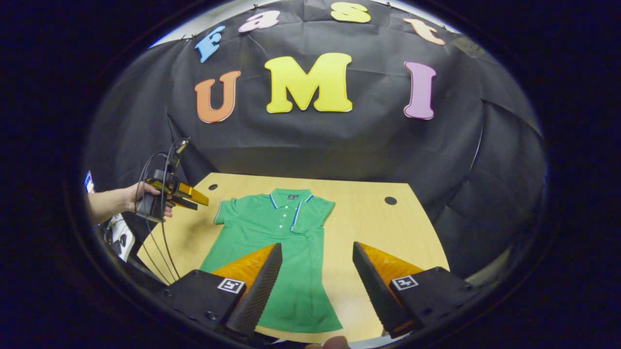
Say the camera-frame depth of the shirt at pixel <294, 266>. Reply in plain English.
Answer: Measured from the camera, the shirt at pixel <294, 266> is 0.345m away.
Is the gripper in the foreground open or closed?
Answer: It is open.
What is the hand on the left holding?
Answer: It is holding a black and orange gripper device with cables.
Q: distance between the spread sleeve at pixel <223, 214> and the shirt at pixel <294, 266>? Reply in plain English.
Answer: A straight line from the spread sleeve at pixel <223, 214> to the shirt at pixel <294, 266> would be 0.361m long.
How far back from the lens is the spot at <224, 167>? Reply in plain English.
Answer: The camera is separated from the spot at <224, 167> by 0.801m.
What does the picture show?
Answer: A fisheye view of a green polo shirt lying on a light wooden table, with gripper jaws in the foreground, a hand holding another gripper at the left, and colorful letters on a black cloth backdrop.
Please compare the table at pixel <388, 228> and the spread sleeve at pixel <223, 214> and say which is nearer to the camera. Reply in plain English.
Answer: Between the spread sleeve at pixel <223, 214> and the table at pixel <388, 228>, the nearer to the camera turns out to be the table.
